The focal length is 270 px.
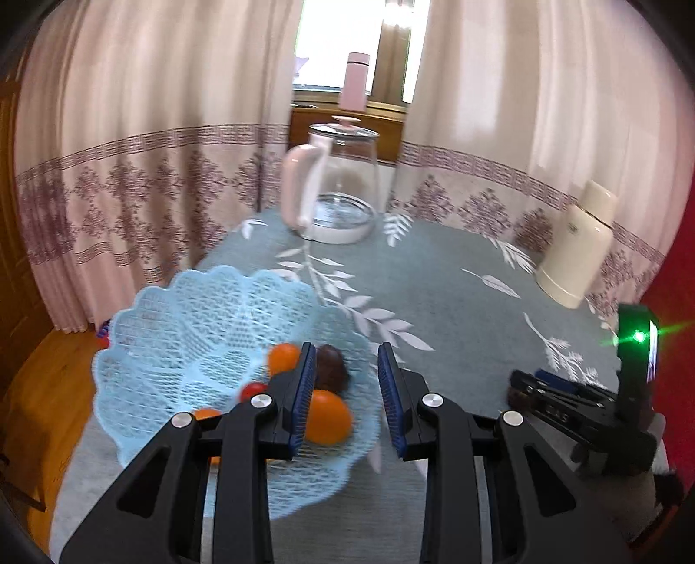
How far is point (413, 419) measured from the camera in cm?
7.0

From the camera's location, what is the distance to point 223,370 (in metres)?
0.215

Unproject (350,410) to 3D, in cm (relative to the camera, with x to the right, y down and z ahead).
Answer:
(0.4, 9.5, 18.6)

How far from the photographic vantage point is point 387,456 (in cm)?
18.1

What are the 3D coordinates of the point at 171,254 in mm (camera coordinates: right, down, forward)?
(-550, -95, 716)

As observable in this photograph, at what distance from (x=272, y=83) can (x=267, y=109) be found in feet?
0.225

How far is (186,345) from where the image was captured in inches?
8.43

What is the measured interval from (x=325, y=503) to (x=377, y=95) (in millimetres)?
845

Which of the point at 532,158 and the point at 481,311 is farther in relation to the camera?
the point at 532,158

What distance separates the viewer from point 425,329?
307 mm

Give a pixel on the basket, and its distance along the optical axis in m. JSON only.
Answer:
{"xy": [183, 330], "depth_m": 0.216}

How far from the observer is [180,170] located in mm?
545

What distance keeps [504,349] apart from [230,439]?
1.095 feet

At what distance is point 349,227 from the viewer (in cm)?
44.2

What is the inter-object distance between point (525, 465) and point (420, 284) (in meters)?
0.346

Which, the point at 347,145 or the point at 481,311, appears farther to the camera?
the point at 347,145

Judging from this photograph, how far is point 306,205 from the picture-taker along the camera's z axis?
411 millimetres
